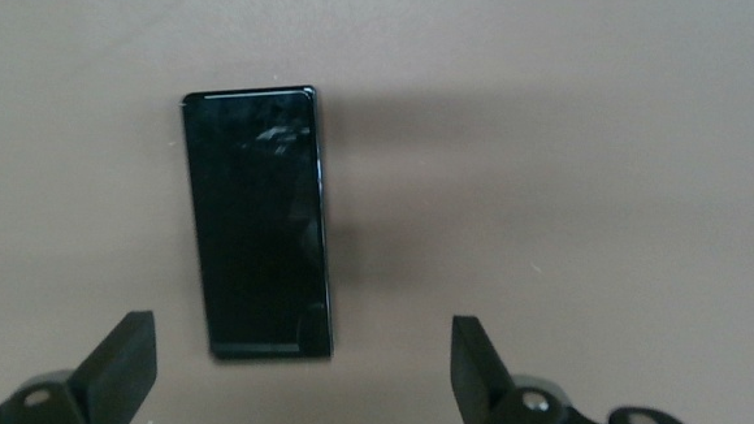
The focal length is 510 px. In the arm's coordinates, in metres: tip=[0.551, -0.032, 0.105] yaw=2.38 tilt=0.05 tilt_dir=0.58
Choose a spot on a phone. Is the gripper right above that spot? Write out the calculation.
Phone: at (250, 138)
Where the gripper would land: (320, 225)
Gap right in the image: about -0.036 m
Gap up in the image: about 0.046 m
Image right, in the arm's axes = (cos(yaw), sin(yaw)) = (cos(2.38), sin(2.38)) = (-0.724, 0.690)
Image up, in the arm's axes = (-sin(yaw), cos(yaw)) = (-0.690, -0.724)
Move = gap right * image right + gap up * image up = -0.036 * (-0.724, 0.690) + 0.046 * (-0.690, -0.724) = (-0.006, -0.058) m
Goal = tip + move = (0.551, -0.032) + (-0.006, -0.058) = (0.545, -0.090) m
Length of the move = sqrt((-0.006)^2 + (-0.058)^2) = 0.058 m
Lined up (within 0.02 m)? 0.058 >= 0.02, so no
